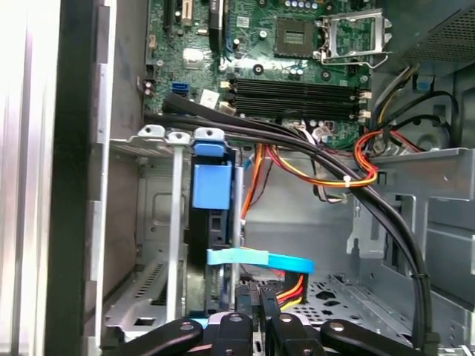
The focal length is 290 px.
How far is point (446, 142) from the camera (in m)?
0.339
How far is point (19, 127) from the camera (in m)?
0.318
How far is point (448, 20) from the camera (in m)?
0.230
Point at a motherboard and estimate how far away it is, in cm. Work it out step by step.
Location: (243, 58)
Endpoints: (145, 72), (369, 74)
Size in the image = √((369 - 145)² + (74 - 72)²) = 224 px
Actual size ≈ 24.5 cm
Depth = focal length × actual size / size in the image = 290 × 24.5 / 224 = 31.7 cm
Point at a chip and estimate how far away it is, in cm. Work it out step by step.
Location: (294, 41)
Endpoints: (293, 56), (296, 20)
Size in the image = √((296 - 293)² + (56 - 20)²) = 36 px
Actual size ≈ 4.1 cm
Depth = focal length × actual size / size in the image = 290 × 4.1 / 36 = 33.0 cm
